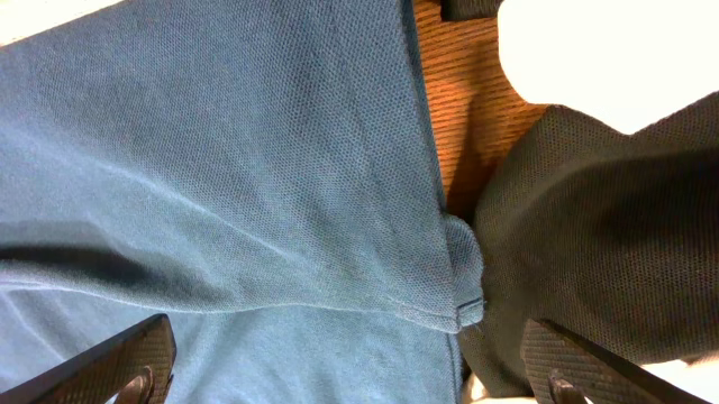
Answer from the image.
[request] is point (110,57) more distant from the lens than point (339,48)
Format: JSON
[reply] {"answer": true}
[request] Which is at less depth: point (549,79) or the dark garment at pixel (584,225)? Format: JSON
[reply] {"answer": "point (549,79)"}
[request] closest to cam between point (58,267) and point (202,172)? Format: JSON
[reply] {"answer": "point (202,172)"}
[request] What's the range from the camera to point (103,48) in cm? No need to be exact. Format: JSON
[reply] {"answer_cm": 15}
[request] Estimate the distance that separates the dark garment at pixel (584,225) and point (608,324). In cm, please. No need to be exact. Format: JSON
[reply] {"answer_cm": 3}
